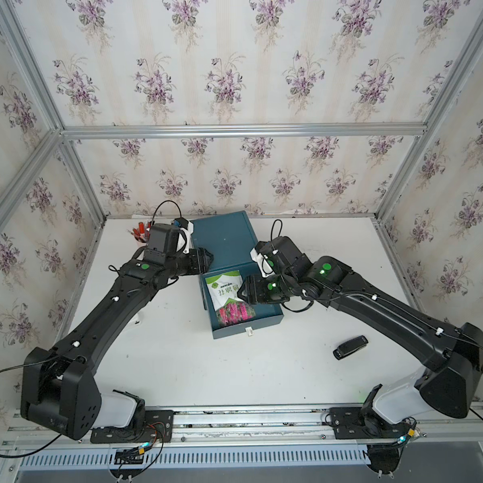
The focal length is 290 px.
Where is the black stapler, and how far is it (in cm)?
(356, 344), 83.7 cm
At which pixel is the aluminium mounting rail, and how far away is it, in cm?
(358, 425), 74.0 cm
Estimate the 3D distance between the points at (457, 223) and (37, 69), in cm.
128.7
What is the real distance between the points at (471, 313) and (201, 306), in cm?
76.8
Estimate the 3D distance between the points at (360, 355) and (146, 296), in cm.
65.9
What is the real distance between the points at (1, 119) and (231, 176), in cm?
70.1
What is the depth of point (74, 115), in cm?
93.1
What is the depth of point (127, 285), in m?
0.542
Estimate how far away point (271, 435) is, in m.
0.737
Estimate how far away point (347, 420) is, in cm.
74.6
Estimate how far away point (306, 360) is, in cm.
86.1
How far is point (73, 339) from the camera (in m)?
0.443
